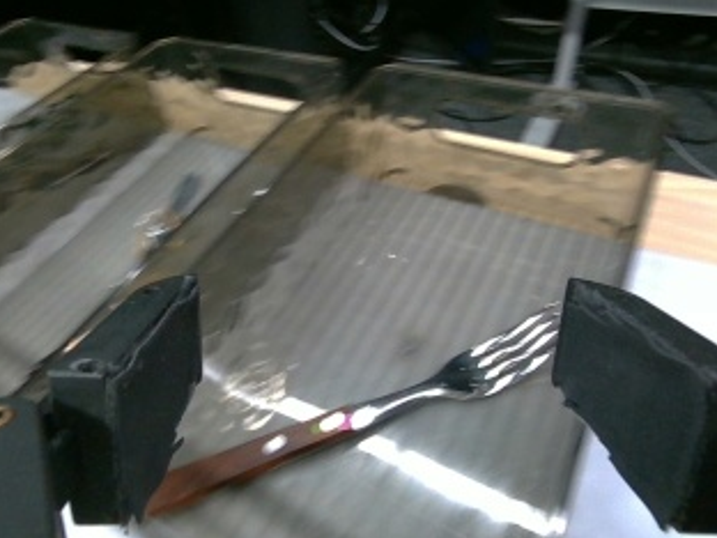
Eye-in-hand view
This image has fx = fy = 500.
Measured from the camera, the surface at (x=198, y=454) is 227 mm away.
The fork at (x=394, y=410) has a depth from the camera of 230 mm.
The surface at (x=207, y=136) has a depth from the camera of 400 mm.
